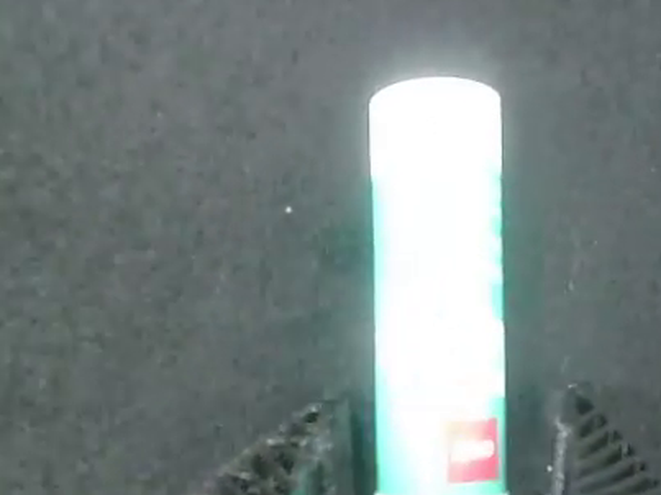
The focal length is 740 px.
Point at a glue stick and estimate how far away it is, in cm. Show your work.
Position in the image: (438, 351)
Edges: (374, 368), (503, 365)
Size in the image = √((503 - 374)² + (368 - 365)²) = 129 px
True size ≈ 2.1 cm
Depth = focal length × true size / size in the image = 740 × 2.1 / 129 = 12.0 cm
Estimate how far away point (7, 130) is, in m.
0.12
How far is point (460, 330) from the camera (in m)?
0.11
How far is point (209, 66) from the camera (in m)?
0.13
